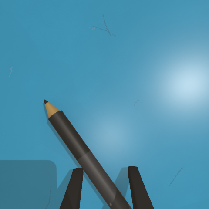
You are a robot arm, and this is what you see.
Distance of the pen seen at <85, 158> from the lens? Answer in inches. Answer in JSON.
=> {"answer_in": 4.7}
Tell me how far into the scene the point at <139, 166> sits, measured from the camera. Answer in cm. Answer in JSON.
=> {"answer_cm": 12.8}
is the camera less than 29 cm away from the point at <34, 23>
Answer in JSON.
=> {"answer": true}
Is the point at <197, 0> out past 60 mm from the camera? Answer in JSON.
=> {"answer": true}
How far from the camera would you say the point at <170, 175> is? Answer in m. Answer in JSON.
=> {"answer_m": 0.127}
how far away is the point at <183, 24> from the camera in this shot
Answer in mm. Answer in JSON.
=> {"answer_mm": 140}
